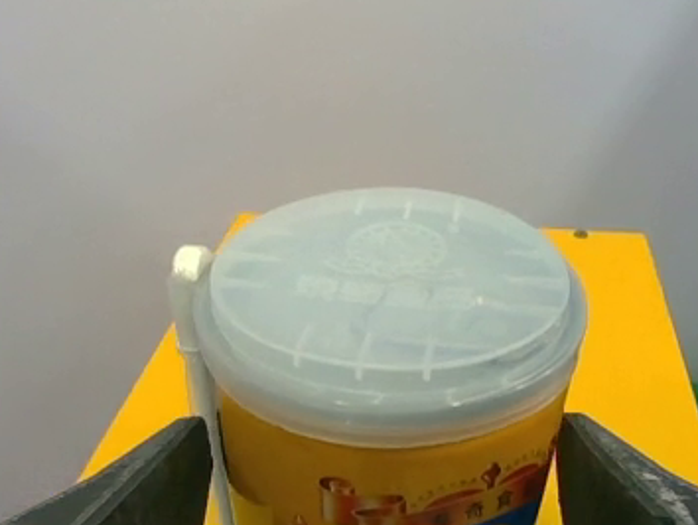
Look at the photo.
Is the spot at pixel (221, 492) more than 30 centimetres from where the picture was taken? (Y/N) N
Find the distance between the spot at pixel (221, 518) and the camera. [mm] About 152 millimetres
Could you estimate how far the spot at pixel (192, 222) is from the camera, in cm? About 56 centimetres
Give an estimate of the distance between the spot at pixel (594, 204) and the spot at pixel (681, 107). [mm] About 105 millimetres
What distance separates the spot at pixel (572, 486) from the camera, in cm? About 13 centimetres
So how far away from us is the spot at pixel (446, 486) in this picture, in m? About 0.11 metres
